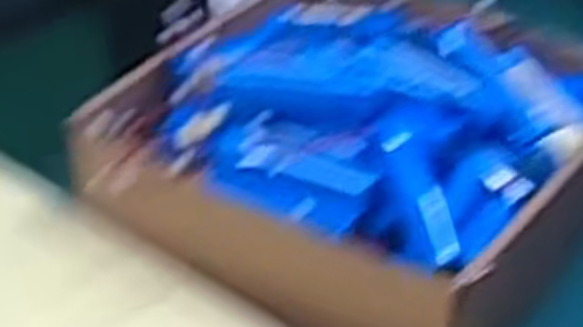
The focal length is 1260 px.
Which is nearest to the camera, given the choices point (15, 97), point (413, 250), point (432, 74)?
point (413, 250)

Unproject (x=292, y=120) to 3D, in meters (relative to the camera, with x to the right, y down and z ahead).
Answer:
(0.000, -0.018, 0.518)

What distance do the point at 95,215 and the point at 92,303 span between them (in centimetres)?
5.2

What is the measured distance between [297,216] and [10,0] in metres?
1.005

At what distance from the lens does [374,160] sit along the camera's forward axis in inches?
19.88

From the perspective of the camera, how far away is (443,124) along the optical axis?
52.3 centimetres

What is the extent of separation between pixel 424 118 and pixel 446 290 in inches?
3.07

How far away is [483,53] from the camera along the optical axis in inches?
23.83

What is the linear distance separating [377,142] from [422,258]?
0.170ft

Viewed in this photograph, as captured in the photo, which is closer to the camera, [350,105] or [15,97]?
[350,105]

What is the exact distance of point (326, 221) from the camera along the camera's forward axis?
495 mm

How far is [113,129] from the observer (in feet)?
1.796

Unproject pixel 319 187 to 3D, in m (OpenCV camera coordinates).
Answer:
(0.011, 0.009, 0.491)

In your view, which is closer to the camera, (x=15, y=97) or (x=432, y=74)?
(x=432, y=74)

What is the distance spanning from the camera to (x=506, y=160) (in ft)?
1.810

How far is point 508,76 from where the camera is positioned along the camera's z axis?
0.604 meters

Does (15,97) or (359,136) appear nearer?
(359,136)

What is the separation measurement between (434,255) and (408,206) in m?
0.023

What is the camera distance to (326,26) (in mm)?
572

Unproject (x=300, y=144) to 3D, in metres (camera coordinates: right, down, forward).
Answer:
(0.004, -0.008, 0.509)

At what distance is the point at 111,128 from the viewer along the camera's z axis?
0.548 m

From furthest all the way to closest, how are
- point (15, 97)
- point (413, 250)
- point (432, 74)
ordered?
point (15, 97), point (432, 74), point (413, 250)
